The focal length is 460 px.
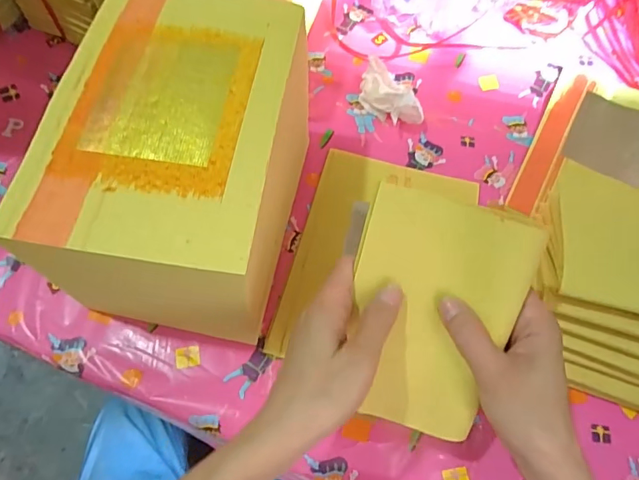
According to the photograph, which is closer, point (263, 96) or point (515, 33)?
point (263, 96)

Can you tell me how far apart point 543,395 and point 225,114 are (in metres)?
0.275

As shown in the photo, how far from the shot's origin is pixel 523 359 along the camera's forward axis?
0.943 ft

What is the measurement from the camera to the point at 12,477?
101.1cm

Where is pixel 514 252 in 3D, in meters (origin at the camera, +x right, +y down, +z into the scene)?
(0.121, 0.008, 0.286)

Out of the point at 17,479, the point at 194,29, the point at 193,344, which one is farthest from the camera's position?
the point at 17,479

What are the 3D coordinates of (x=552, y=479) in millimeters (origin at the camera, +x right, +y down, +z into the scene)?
(137, 141, 273)

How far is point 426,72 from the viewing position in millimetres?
563

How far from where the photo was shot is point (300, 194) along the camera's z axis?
48.6cm

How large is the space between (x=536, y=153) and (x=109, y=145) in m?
0.438

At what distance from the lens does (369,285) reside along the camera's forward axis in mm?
310

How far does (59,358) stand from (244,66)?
29.5cm

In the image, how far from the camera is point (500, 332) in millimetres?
299

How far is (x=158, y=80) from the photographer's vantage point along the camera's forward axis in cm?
33.7

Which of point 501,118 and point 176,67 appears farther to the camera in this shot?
point 501,118

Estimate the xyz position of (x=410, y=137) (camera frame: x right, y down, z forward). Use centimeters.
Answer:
(10.3, -11.5, 52.0)

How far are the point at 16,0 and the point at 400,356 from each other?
579 mm

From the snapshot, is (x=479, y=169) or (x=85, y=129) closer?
(x=85, y=129)

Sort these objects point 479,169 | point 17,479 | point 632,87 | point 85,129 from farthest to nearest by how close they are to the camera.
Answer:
point 17,479 → point 632,87 → point 479,169 → point 85,129

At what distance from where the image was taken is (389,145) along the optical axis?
513 millimetres

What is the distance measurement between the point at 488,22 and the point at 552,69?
0.101 meters

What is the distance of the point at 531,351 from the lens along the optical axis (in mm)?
292

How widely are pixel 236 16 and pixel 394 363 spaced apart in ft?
0.952
